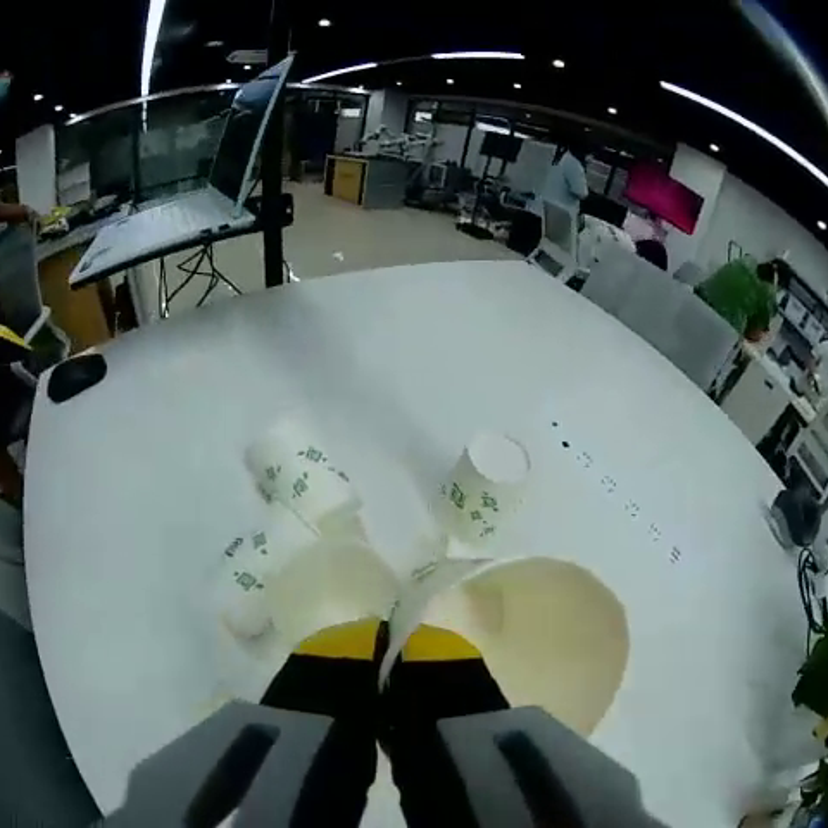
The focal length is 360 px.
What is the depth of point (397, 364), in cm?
47.1
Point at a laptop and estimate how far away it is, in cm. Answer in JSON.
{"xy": [207, 214], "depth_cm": 42.3}
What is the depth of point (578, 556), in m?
0.309
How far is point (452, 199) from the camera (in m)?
4.299
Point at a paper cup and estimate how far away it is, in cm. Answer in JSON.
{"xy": [483, 487], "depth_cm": 25.9}
